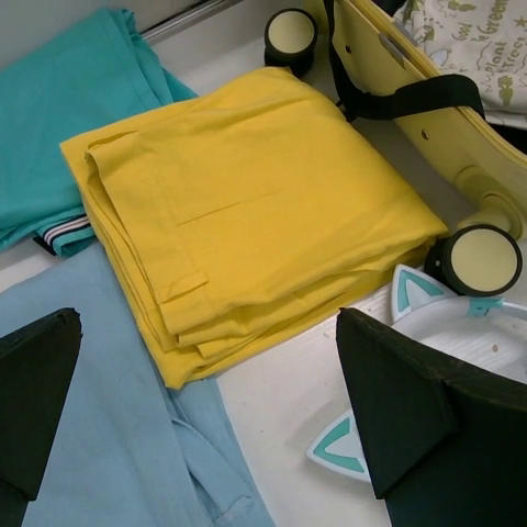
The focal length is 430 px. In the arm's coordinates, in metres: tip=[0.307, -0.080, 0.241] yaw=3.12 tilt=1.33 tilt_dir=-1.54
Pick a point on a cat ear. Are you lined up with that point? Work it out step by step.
Cat ear: at (415, 290)
Where the gripper would land if lowered vertically: (271, 403)
Gap right in the image ≈ 0.121 m
Gap up in the image ≈ 0.080 m
Image right, in the arm's axes = (cos(yaw), sin(yaw)) = (cos(3.12), sin(3.12)) = (-1.000, 0.022)
Image up, in the arm's axes = (-sin(yaw), cos(yaw)) = (-0.022, -1.000)
Move = gap right × image right + gap up × image up = 0.121 × (-1.000, 0.022) + 0.080 × (-0.022, -1.000) = (-0.123, -0.077) m
Target = tip + move = (0.307, -0.080) + (-0.123, -0.077) = (0.184, -0.157) m
Length of the move = √((-0.123)² + (-0.077)²) = 0.145 m
Lined up (within 0.02 m)? 0.145 ≥ 0.02, so no
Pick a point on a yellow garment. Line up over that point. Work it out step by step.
Yellow garment: at (245, 213)
Where the gripper would land if lowered vertically: (271, 403)
Gap right in the image ≈ -0.010 m
Gap up in the image ≈ 0.156 m
Image right, in the arm's axes = (cos(yaw), sin(yaw)) = (cos(3.12), sin(3.12)) = (-1.000, 0.022)
Image up, in the arm's axes = (-sin(yaw), cos(yaw)) = (-0.022, -1.000)
Move = gap right × image right + gap up × image up = -0.010 × (-1.000, 0.022) + 0.156 × (-0.022, -1.000) = (0.007, -0.156) m
Target = tip + move = (0.307, -0.080) + (0.007, -0.156) = (0.314, -0.236) m
Length of the move = √(0.007² + (-0.156)²) = 0.156 m
Lined up before the move (within 0.02 m)? 0.156 ≥ 0.02, so no
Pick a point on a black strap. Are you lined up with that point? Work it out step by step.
Black strap: at (440, 92)
Where the gripper would land if lowered vertically: (271, 403)
Gap right in the image ≈ 0.141 m
Gap up in the image ≈ 0.190 m
Image right, in the arm's axes = (cos(yaw), sin(yaw)) = (cos(3.12), sin(3.12)) = (-1.000, 0.022)
Image up, in the arm's axes = (-sin(yaw), cos(yaw)) = (-0.022, -1.000)
Move = gap right × image right + gap up × image up = 0.141 × (-1.000, 0.022) + 0.190 × (-0.022, -1.000) = (-0.145, -0.187) m
Target = tip + move = (0.307, -0.080) + (-0.145, -0.187) = (0.162, -0.267) m
Length of the move = √((-0.145)² + (-0.187)²) = 0.237 m
Lined up (within 0.02 m)? 0.237 ≥ 0.02, so no
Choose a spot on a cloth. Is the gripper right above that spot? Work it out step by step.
Cloth: at (96, 76)
Where the gripper would land if lowered vertically: (271, 403)
Gap right in the image ≈ -0.175 m
Gap up in the image ≈ 0.352 m
Image right, in the arm's axes = (cos(yaw), sin(yaw)) = (cos(3.12), sin(3.12)) = (-1.000, 0.022)
Image up, in the arm's axes = (-sin(yaw), cos(yaw)) = (-0.022, -1.000)
Move = gap right × image right + gap up × image up = -0.175 × (-1.000, 0.022) + 0.352 × (-0.022, -1.000) = (0.167, -0.356) m
Target = tip + move = (0.307, -0.080) + (0.167, -0.356) = (0.474, -0.436) m
Length of the move = √(0.167² + (-0.356)²) = 0.393 m
Lined up (within 0.02 m)? 0.393 ≥ 0.02, so no
